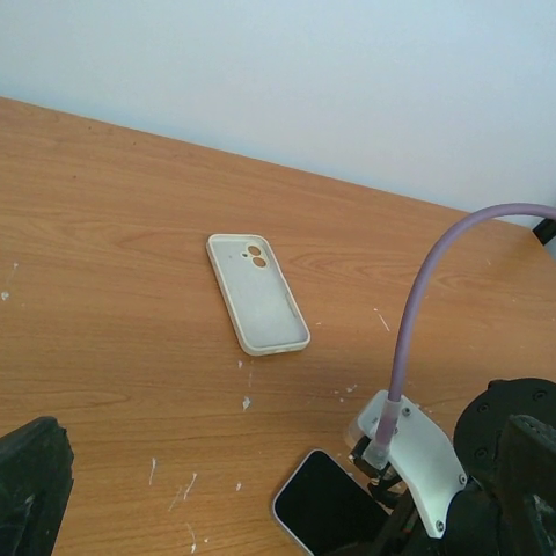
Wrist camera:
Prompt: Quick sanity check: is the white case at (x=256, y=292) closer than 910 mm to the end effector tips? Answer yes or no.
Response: yes

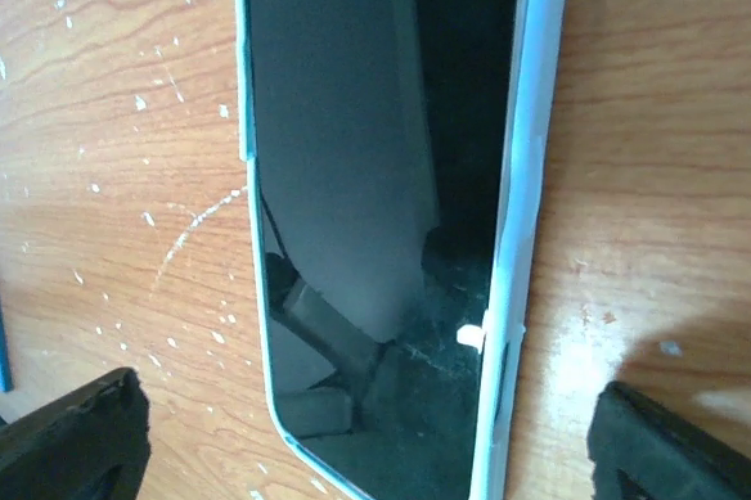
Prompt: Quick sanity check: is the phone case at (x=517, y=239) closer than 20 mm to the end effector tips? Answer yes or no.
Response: no

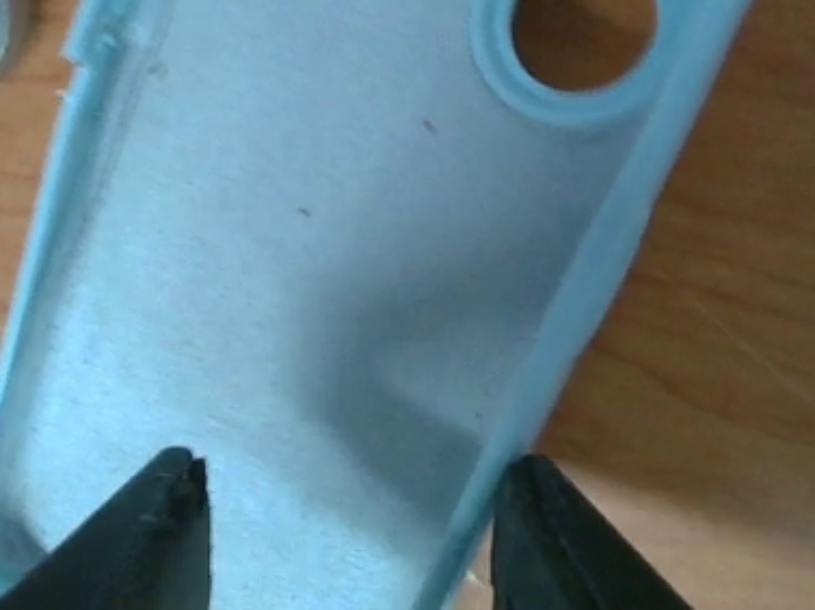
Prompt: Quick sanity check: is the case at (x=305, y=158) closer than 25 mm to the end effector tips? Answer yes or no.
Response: no

